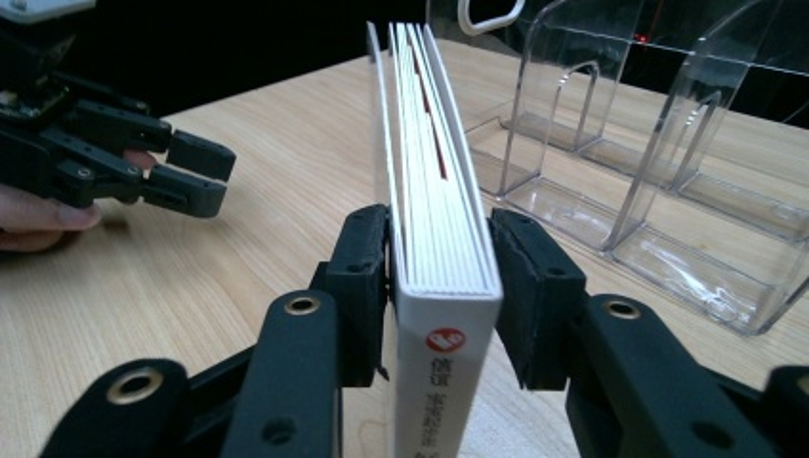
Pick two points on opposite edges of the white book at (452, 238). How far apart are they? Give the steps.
Physical span: about 2.1 cm
Endpoints: (392, 242), (490, 237)
Span in the image = sqrt((490 - 392)^2 + (242 - 237)^2) = 98 px
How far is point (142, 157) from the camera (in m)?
0.266
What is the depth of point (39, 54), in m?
0.196
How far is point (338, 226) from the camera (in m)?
0.286
